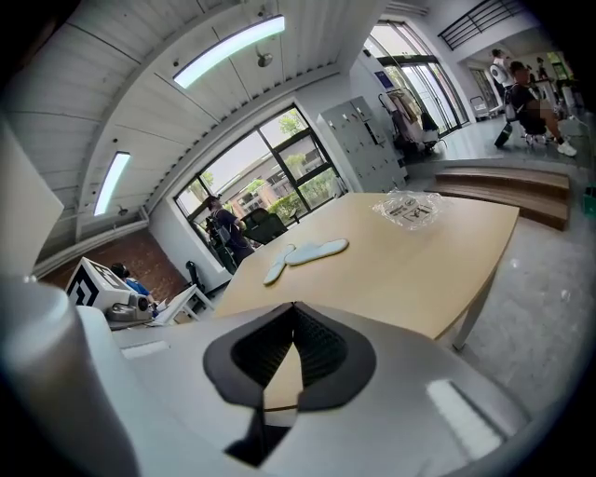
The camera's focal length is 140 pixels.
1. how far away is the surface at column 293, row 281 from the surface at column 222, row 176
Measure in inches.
124 inches.
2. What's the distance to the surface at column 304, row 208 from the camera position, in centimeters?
298 centimeters.
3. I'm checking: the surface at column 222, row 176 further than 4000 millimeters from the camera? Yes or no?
No.
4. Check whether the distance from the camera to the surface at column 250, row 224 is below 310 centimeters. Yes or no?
Yes.
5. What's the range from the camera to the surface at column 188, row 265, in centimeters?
264 centimeters.
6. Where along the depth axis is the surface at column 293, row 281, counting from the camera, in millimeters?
423 millimeters.
